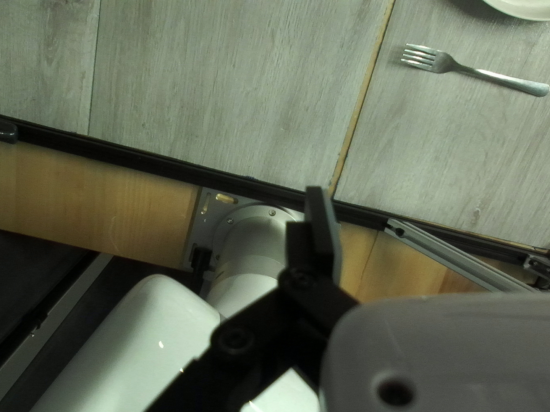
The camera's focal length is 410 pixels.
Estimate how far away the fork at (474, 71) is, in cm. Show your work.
Real size ≈ 17.3 cm
Opposite edges: (404, 52), (547, 92)
Apparent size = √((547 − 404)² + (92 − 52)²) = 148 px
Distance from the camera = focal length × real size ÷ apparent size = 410 × 17.3 ÷ 148 = 47.9 cm
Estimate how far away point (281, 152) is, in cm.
50.8
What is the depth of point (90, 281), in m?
0.780
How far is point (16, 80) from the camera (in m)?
0.487
